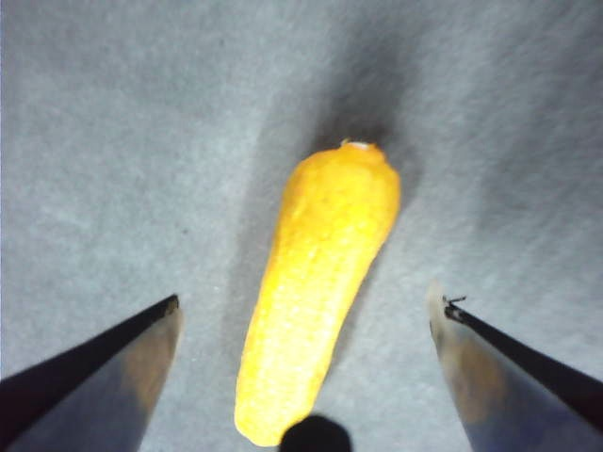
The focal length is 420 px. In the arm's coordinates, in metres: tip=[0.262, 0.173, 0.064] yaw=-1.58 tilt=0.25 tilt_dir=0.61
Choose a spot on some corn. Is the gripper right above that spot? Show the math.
Corn: at (342, 193)
Where the gripper would land: (316, 287)
Error right in the image: about 0.008 m
Error up in the image: about 0.034 m
Image right, in the arm's axes = (cos(yaw), sin(yaw)) = (cos(-1.58), sin(-1.58)) = (-0.009, -1.000)
Image up, in the arm's axes = (-sin(yaw), cos(yaw)) = (1.000, -0.009)
Move = error right * image right + error up * image up = 0.008 * (-0.009, -1.000) + 0.034 * (1.000, -0.009) = (0.034, -0.008) m
New position = tip + move = (0.262, 0.173) + (0.034, -0.008) = (0.296, 0.165) m
Length of the move = sqrt(0.034^2 + (-0.008)^2) = 0.035 m
Lined up (within 0.02 m)? 0.035 >= 0.02, so no
